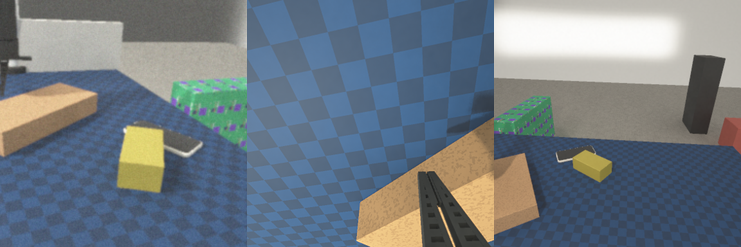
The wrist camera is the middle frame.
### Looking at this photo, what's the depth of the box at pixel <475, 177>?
11 centimeters

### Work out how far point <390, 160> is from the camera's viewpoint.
16 centimeters

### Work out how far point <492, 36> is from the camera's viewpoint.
10 centimeters

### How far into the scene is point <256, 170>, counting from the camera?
17 centimeters

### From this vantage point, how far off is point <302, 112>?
13 centimeters

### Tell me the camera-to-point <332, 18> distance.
10 centimeters

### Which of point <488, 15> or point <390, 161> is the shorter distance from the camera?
point <488, 15>

